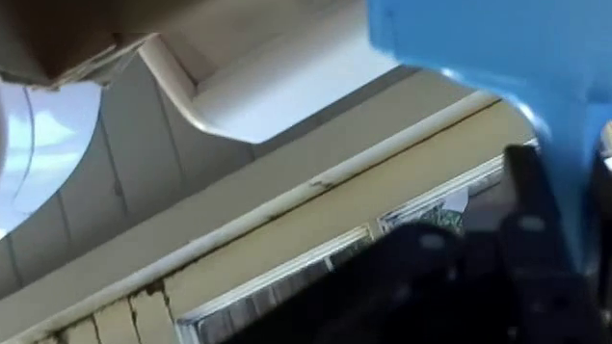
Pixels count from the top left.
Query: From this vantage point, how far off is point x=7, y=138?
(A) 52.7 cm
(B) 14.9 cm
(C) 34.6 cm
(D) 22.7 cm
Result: A
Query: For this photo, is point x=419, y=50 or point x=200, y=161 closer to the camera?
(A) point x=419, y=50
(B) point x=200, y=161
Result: A
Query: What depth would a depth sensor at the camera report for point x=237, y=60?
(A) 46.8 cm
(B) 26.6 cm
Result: A
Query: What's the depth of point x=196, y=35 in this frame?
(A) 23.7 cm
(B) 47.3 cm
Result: B
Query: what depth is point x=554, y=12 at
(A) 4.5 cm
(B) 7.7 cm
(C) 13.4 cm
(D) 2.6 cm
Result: C
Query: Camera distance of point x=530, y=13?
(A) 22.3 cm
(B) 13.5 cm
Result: B
